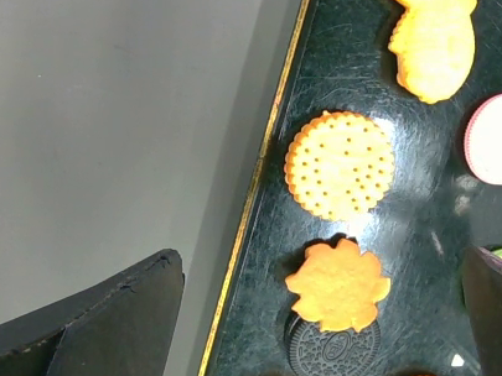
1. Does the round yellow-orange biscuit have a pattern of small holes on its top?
Yes, it does.
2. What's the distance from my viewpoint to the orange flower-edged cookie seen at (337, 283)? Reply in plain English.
Somewhere near 21.5 centimeters.
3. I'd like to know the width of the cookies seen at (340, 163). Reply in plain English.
4.9 centimeters, roughly.
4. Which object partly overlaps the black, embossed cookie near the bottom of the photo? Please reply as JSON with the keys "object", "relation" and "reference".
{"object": "orange flower-shaped cookie", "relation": "partly on top of", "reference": "black embossed cookie"}
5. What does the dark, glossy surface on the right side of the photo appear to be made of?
It appears to be made of polished stone or a material that imitates it.
